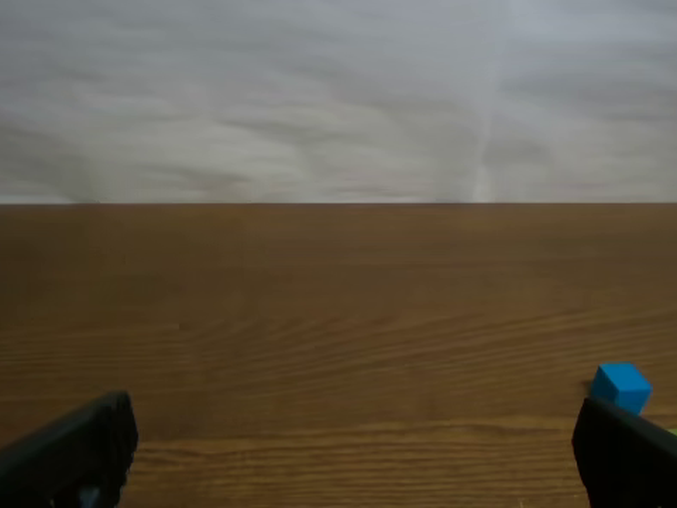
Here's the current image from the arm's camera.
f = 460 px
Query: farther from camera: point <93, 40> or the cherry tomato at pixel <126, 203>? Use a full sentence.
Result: I can't find the cherry tomato in this picture.
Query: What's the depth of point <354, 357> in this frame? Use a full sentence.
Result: The distance between the camera and point <354, 357> comes out to 374 mm.
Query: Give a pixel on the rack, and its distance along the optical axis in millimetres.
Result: I can't find the rack in this picture.
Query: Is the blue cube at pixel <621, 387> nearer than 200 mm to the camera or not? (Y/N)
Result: N
